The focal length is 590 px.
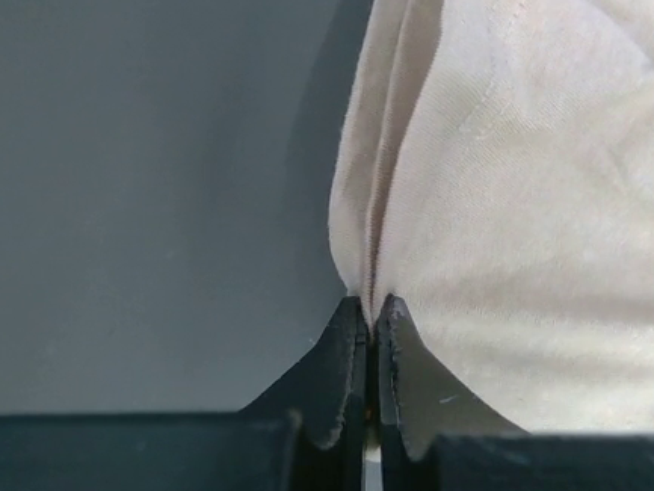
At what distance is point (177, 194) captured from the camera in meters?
0.157

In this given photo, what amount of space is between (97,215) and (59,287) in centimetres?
2.2

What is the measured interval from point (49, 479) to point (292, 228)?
0.129 meters

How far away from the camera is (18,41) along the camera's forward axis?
0.147m

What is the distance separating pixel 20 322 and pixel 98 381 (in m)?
0.025

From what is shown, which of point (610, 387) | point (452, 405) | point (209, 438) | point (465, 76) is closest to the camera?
point (209, 438)

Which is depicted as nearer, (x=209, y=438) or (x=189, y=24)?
(x=209, y=438)

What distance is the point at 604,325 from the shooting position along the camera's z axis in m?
0.163

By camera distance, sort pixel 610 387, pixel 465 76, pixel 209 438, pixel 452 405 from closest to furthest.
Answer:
pixel 209 438 < pixel 452 405 < pixel 465 76 < pixel 610 387

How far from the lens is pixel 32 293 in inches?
6.21

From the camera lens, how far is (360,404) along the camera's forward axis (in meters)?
0.083

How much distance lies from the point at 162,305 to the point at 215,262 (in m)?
0.018

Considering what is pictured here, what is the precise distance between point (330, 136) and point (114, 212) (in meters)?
0.059

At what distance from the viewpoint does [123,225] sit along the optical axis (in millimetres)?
157

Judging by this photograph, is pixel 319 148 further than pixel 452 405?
Yes

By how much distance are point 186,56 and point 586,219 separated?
0.378 feet

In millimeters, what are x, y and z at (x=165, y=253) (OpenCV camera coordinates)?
(-42, 2, 159)

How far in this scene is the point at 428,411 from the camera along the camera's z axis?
7.8cm

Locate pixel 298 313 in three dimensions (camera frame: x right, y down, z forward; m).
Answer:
(-0.008, 0.019, 0.165)

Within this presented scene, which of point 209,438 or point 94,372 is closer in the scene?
point 209,438

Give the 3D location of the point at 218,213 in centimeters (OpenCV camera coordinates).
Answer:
(-2.9, -0.8, 15.8)

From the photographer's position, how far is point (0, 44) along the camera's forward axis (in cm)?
14.7

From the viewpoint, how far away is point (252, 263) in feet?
0.530
